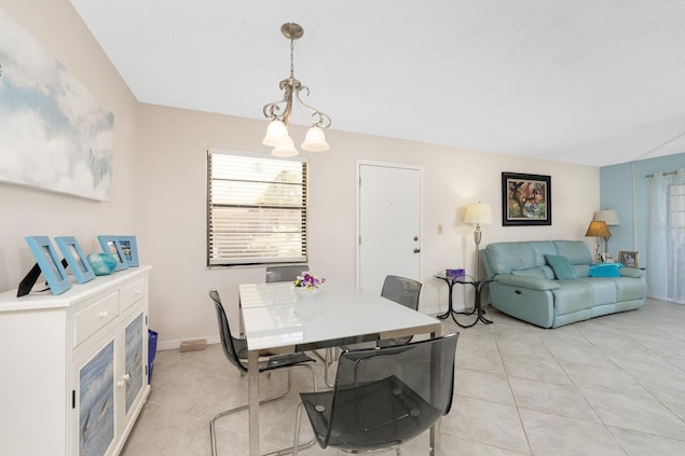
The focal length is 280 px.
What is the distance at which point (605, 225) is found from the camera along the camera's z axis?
4910 millimetres

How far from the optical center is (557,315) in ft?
10.9

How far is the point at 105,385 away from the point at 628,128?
5406 millimetres

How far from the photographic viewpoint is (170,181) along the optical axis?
9.21 ft

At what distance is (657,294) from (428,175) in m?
4.49

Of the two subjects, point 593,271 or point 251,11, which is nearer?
point 251,11

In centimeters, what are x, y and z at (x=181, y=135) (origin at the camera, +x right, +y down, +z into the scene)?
(-164, -95, 284)

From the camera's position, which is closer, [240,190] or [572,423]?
[572,423]

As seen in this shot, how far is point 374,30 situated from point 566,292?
3.61 metres

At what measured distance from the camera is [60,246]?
1256mm

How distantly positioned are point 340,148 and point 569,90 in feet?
7.47

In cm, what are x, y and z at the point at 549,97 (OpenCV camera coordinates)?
(195, -123, 264)

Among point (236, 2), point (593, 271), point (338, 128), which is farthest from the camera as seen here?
point (593, 271)

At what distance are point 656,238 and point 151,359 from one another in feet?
23.4

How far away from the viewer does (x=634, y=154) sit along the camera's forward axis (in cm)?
457

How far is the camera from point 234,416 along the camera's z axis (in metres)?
1.81

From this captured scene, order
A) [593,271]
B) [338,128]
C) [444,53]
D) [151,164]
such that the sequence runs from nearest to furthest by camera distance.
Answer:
[444,53]
[151,164]
[338,128]
[593,271]

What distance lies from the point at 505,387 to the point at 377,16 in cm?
273

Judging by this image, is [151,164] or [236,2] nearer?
[236,2]

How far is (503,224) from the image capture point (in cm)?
451

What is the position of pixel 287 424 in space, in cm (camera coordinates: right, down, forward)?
(-34, 122, 175)

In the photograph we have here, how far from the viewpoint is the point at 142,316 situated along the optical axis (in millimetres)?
1806

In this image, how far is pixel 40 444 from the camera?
95 cm
